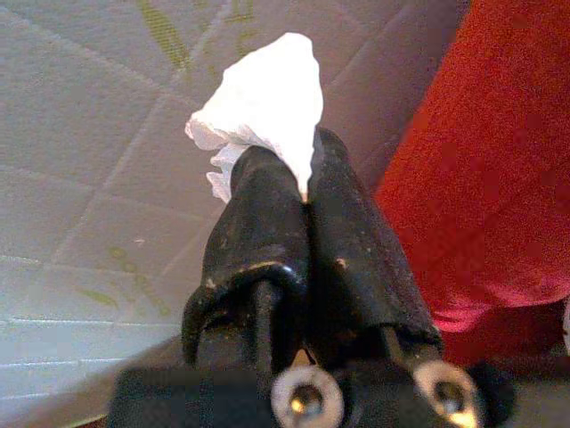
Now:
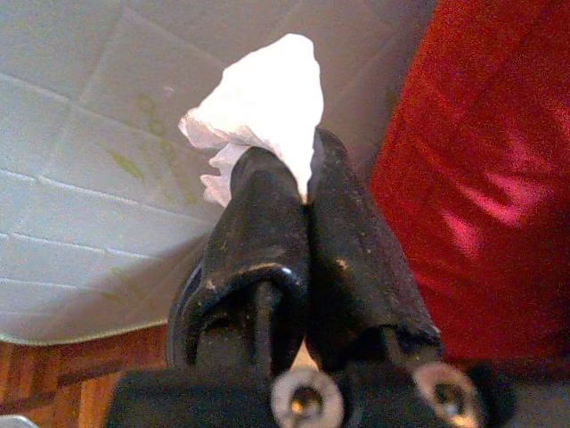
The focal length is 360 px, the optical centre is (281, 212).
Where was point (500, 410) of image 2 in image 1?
on the gripper
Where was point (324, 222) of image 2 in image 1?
on the gripper
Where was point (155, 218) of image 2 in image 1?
[130, 330]
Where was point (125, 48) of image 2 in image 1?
[96, 219]
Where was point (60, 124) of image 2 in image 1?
[31, 279]
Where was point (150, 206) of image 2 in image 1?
[124, 322]
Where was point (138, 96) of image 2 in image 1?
[110, 249]
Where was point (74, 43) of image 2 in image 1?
[46, 222]
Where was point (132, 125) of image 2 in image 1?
[104, 269]
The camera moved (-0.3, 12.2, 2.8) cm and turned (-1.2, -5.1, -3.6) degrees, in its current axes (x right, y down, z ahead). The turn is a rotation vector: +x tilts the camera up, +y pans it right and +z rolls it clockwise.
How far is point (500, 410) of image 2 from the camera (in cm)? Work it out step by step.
In image 1: it moves with the camera, so can't triangulate
Estimated depth ≈ 5.4 cm
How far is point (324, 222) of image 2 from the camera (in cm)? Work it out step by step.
In image 1: it moves with the camera, so can't triangulate
Estimated depth ≈ 6.1 cm
